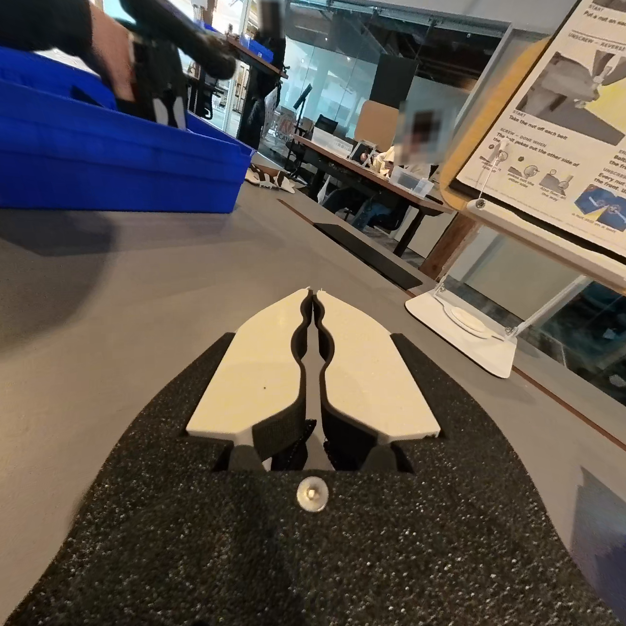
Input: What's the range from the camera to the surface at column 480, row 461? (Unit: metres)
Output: about 0.057 meters
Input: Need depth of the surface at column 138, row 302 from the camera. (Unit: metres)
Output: about 0.213 meters
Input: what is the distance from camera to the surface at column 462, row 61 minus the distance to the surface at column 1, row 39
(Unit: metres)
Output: about 2.921 meters
